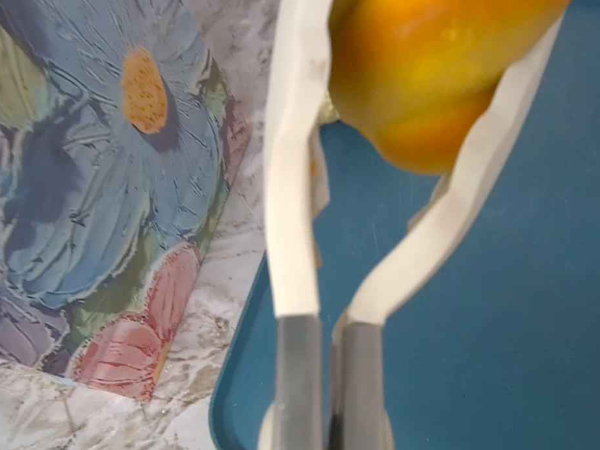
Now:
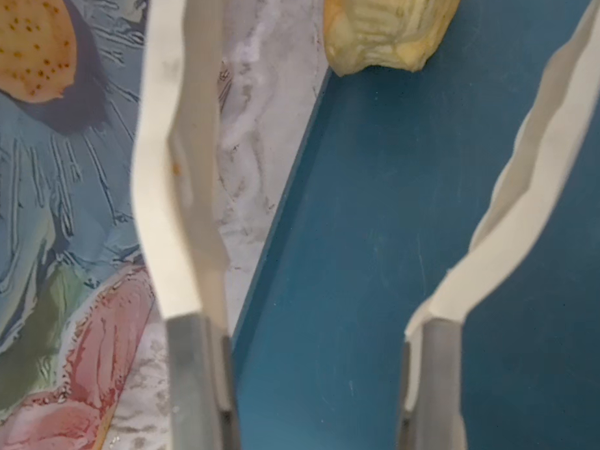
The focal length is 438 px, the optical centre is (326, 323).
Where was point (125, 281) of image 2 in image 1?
[182, 251]
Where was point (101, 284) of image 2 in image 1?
[169, 248]
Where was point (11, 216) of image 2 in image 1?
[131, 194]
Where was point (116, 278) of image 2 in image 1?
[177, 247]
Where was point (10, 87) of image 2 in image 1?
[138, 125]
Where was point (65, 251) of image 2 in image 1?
[153, 221]
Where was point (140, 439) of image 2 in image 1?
[186, 365]
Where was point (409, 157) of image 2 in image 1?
[368, 173]
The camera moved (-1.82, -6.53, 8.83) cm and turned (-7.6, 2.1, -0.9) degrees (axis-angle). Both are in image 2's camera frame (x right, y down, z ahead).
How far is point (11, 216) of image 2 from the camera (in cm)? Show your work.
In image 1: (131, 194)
Lens distortion: small, but non-square pixels can throw off triangulation
Depth ≈ 12.5 cm
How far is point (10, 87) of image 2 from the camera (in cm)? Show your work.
In image 1: (138, 125)
Lens distortion: small, but non-square pixels can throw off triangulation
Depth ≈ 11.4 cm
